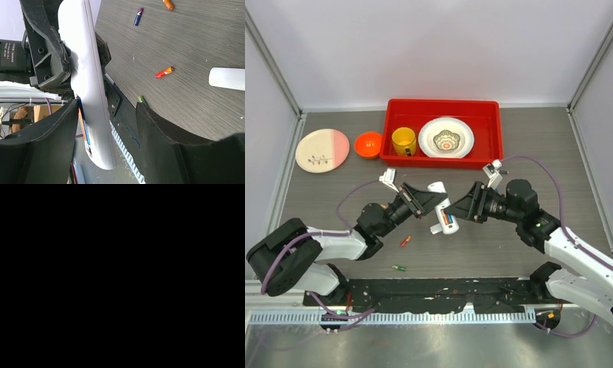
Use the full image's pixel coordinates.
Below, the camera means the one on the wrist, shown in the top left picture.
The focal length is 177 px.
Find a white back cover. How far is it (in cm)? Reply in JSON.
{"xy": [231, 79], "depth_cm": 23.1}
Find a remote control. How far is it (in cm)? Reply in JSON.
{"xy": [87, 83], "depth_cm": 12.5}
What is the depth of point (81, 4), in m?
0.11
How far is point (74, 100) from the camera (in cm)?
13.8
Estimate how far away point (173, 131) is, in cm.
8.1
